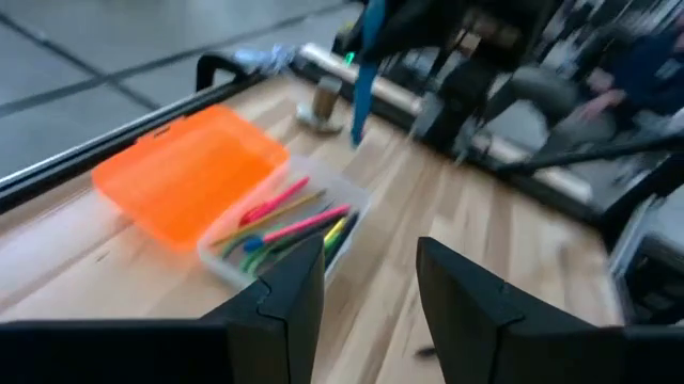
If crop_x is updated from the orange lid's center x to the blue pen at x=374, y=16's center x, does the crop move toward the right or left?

right

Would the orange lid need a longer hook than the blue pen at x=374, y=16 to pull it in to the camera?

yes

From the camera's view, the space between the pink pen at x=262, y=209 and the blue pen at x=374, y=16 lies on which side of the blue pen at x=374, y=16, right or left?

left

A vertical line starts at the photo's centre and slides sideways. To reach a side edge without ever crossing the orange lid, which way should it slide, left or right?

right

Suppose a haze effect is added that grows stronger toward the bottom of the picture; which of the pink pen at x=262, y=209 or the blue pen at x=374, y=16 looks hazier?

the pink pen

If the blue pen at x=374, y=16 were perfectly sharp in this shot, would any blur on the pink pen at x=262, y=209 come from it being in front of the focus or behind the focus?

behind the focus

